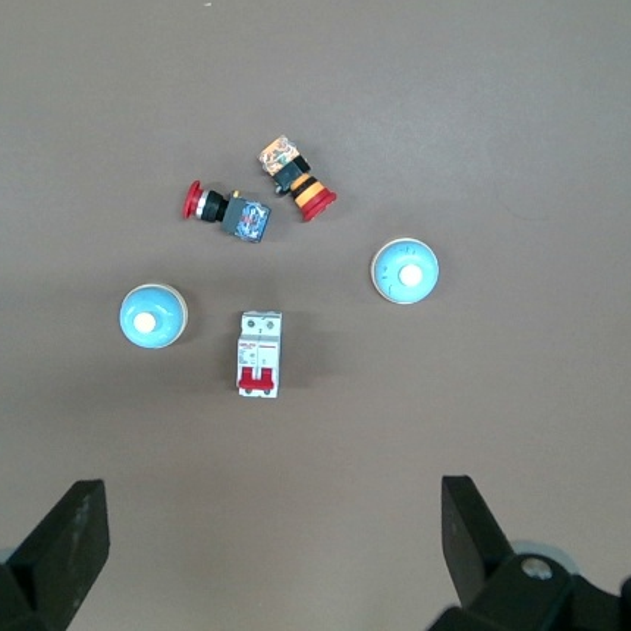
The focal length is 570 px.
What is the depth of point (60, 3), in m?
0.522
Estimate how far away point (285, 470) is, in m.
0.587
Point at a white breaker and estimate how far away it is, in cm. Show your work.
Location: (260, 336)
Opposite edges: (257, 397), (260, 312)
Apparent span = sqrt((260 - 257)^2 + (397 - 312)^2) = 85 px
Actual span ≈ 7.7 cm
Depth = focal length * actual span / apparent span = 570 * 7.7 / 85 = 51.6 cm
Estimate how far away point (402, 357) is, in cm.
57.1
